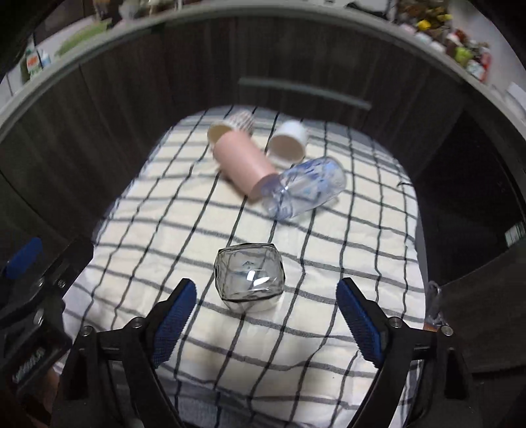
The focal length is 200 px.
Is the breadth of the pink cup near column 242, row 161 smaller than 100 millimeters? Yep.
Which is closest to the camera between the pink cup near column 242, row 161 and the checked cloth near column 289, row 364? The checked cloth.
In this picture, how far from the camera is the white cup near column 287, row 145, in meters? 0.333 meters.
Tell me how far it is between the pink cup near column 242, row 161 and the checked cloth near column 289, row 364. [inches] 11.5 inches.
